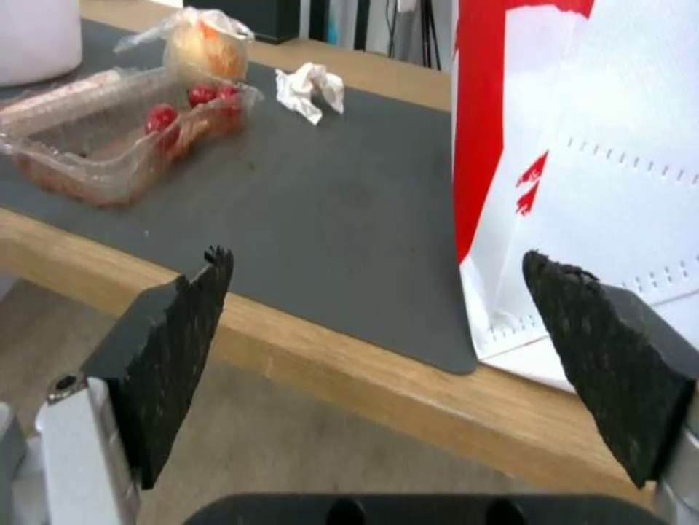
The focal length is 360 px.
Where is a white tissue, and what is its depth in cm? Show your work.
Location: (295, 88)
Edge pixels: (277, 93), (343, 93)
Apparent size = 343 − 277 = 66 px
Real size ≈ 8.1 cm
Depth = focal length × real size / apparent size = 360 × 8.1 / 66 = 44.2 cm
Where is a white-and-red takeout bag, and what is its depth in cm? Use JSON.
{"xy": [576, 92], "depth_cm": 14.8}
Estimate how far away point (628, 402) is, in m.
0.082
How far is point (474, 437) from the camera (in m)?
0.190
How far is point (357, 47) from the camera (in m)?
1.422
